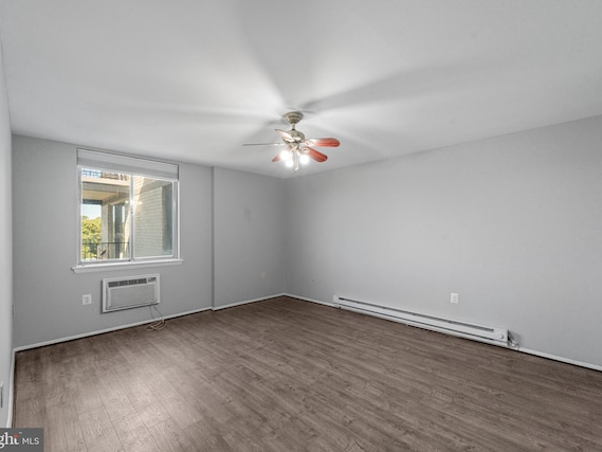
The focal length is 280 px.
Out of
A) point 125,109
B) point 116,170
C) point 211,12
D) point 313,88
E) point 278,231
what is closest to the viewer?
point 211,12

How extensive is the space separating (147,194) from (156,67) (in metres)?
2.90

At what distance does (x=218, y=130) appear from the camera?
3.25 metres

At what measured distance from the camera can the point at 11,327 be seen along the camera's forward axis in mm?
2924

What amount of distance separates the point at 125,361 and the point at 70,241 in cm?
175

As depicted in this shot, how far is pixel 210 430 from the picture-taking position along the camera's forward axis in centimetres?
200

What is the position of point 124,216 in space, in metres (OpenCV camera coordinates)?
(-2.60, -0.14, 4.28)

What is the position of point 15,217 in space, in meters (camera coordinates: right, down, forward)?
(-3.25, -0.10, 3.35)

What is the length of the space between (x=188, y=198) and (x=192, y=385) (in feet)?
9.97

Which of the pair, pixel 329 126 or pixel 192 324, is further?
pixel 192 324

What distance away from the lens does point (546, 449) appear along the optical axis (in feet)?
5.80

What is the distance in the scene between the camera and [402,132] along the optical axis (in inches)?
130

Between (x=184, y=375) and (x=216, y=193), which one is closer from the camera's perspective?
(x=184, y=375)

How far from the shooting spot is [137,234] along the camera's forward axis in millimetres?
4368

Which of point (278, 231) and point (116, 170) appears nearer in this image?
point (116, 170)

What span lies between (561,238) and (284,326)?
351 cm

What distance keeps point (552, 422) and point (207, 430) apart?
247 cm

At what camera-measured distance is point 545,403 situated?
2232 millimetres

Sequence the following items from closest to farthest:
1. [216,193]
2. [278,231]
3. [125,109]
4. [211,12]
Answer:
[211,12]
[125,109]
[216,193]
[278,231]

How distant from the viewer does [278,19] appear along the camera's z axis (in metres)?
1.58

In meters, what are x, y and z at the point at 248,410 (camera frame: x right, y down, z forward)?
(-0.41, 1.42, 2.22)

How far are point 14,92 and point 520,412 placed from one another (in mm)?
4731

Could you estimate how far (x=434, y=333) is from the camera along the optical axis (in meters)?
3.81
